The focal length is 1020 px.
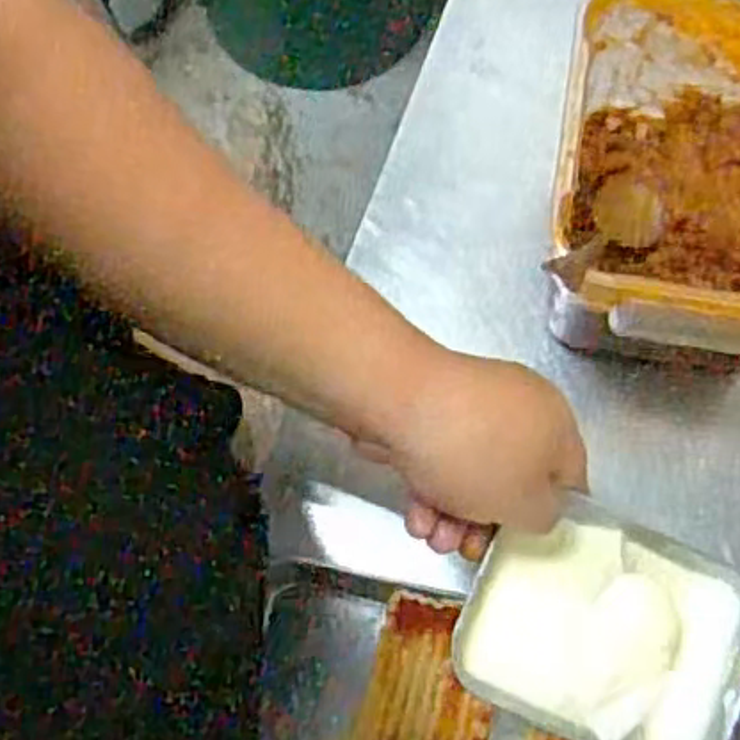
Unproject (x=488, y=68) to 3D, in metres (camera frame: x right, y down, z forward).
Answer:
(0.085, -0.215, 0.714)

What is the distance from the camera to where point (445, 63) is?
725 millimetres

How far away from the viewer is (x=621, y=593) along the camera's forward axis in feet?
1.50

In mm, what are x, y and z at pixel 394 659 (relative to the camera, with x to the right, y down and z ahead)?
(15, 171, 609)

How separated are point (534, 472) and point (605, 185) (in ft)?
0.74

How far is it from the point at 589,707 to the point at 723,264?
254 mm

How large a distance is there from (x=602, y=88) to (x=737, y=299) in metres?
0.19

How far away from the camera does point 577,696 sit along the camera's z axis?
1.499 ft

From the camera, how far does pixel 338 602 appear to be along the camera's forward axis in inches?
24.20

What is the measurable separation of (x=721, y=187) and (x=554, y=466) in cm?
21.7

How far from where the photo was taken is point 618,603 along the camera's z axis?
0.46 m

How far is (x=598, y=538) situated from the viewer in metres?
0.50

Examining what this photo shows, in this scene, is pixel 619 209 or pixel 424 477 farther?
pixel 619 209

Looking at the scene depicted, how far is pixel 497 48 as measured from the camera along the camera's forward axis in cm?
71.7

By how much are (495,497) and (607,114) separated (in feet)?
0.96

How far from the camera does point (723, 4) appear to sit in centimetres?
53.0

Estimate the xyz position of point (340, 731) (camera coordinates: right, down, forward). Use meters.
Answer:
(-0.017, 0.213, 0.609)

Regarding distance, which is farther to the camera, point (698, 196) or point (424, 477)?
point (698, 196)

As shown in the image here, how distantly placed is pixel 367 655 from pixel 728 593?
0.22 meters

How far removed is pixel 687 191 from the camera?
0.58 meters
